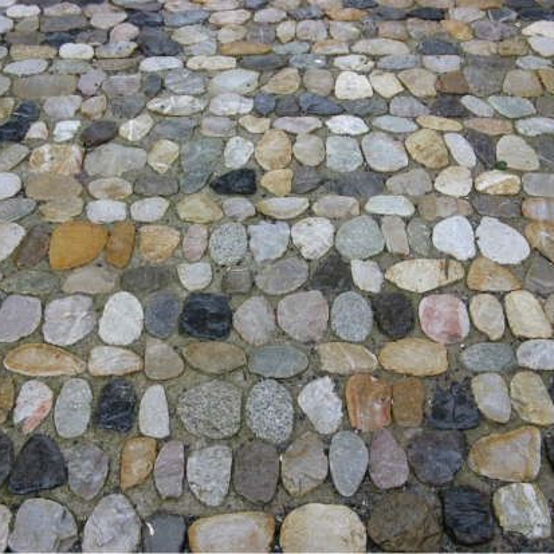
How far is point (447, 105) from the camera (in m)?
2.680
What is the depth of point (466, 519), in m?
1.641
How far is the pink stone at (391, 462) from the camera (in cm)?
172.7
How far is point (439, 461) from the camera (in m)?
1.741
